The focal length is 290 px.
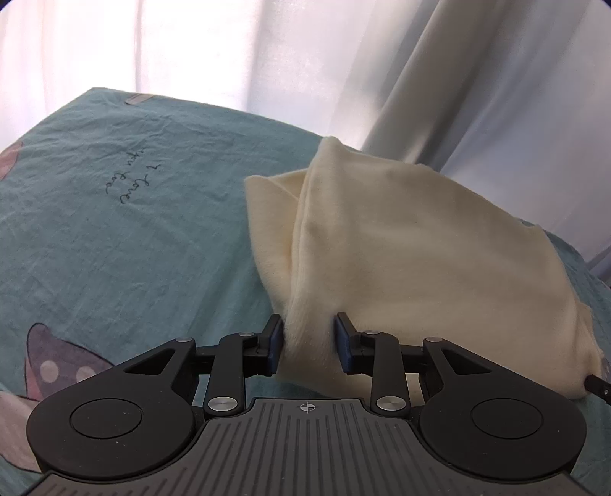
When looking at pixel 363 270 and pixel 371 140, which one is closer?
pixel 363 270

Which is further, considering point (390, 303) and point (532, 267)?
point (532, 267)

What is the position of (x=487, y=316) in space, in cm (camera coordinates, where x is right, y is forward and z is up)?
(14.2, 19.0, -4.9)

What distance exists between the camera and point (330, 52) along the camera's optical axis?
0.991 ft

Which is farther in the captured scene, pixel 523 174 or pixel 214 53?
pixel 523 174

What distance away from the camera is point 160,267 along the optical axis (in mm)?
181

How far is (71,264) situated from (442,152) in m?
0.484

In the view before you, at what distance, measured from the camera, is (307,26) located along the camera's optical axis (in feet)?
0.898

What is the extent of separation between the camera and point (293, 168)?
11.29 inches

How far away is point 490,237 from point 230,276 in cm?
28.5

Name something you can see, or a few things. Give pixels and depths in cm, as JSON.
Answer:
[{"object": "teal sheet", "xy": [115, 237], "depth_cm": 18.5}, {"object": "cream cloth", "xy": [420, 244], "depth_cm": 22.0}, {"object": "small grey tag", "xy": [138, 100], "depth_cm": 32.5}]

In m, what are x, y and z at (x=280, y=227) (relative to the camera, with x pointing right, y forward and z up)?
(-0.017, 0.186, 0.017)

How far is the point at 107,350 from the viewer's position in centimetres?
13.5

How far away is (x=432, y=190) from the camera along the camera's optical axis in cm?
28.8

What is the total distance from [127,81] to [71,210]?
305 mm

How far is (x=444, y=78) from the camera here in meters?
0.289

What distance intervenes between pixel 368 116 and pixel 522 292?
0.991ft

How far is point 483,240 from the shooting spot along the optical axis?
0.879 ft
